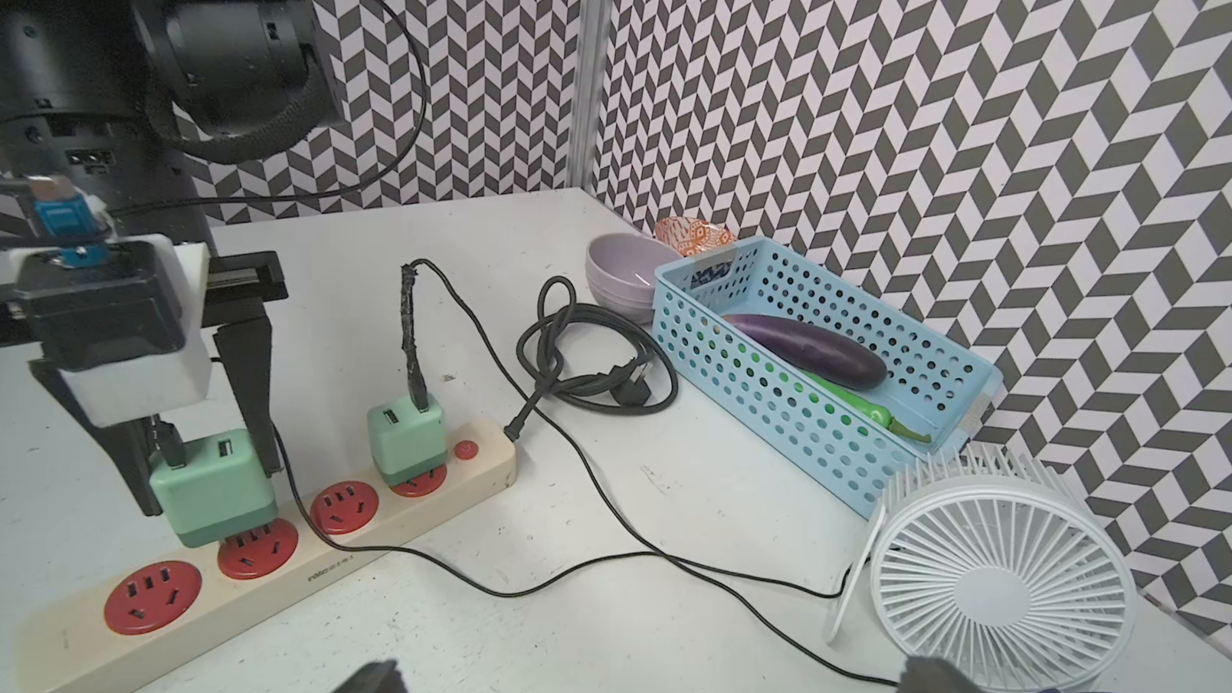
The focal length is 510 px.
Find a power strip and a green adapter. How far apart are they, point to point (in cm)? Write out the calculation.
Power strip: pixel (88, 665), depth ~ 23.5 cm
Green adapter: pixel (213, 492), depth ~ 25.4 cm
Offset in the image plane ~ 8.1 cm
Depth offset = 25.4 - 23.5 = 1.9 cm
Distance = sqrt(offset in the image plane**2 + depth offset**2) = sqrt(8.1**2 + 1.9**2) = 8.3 cm
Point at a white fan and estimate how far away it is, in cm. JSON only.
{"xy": [995, 585], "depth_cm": 29.5}
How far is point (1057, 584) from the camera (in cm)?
28.0
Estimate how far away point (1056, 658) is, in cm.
29.7
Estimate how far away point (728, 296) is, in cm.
61.6
